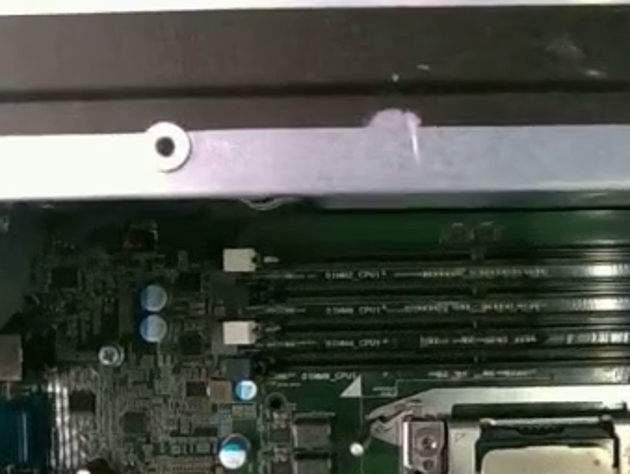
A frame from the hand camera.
Let me know the depth of the spot at pixel (450, 387). I need it in m.
Answer: 0.220m
Please report the distance between the lens and the spot at pixel (593, 155). I need it in m.
Answer: 0.074m
Give an estimate of the distance between the spot at pixel (510, 281) and the spot at pixel (413, 458). I need it in m.
Answer: 0.060m
Could you estimate how far the spot at pixel (179, 289) is from the camera? I need it in m.
Answer: 0.222m
distance from the spot at pixel (593, 155) to the spot at pixel (179, 289)? I need it in m.
Answer: 0.165m
Measure how far the spot at pixel (450, 387) and the spot at pixel (616, 261) are from each other. I need it in m.
Answer: 0.062m
